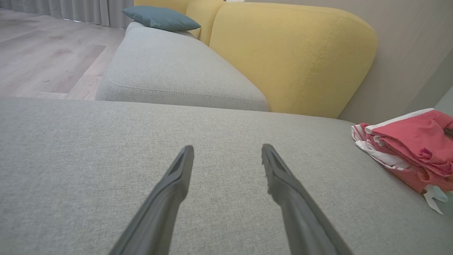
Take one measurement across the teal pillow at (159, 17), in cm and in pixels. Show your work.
True size ≈ 66.0 cm
Edge pixels: (122, 10), (200, 26)
Apparent size = √((200 − 122)² + (26 − 10)²) = 80 px
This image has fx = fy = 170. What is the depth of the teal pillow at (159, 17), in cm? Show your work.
Distance = focal length × true size / apparent size = 170 × 66.0 / 80 = 140.2 cm
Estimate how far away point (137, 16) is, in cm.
134.2
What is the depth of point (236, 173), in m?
0.215
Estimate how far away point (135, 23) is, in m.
1.396
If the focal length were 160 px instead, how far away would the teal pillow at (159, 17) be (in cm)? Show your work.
Distance = focal length × true size / apparent size = 160 × 66.0 / 80 = 132.0 cm
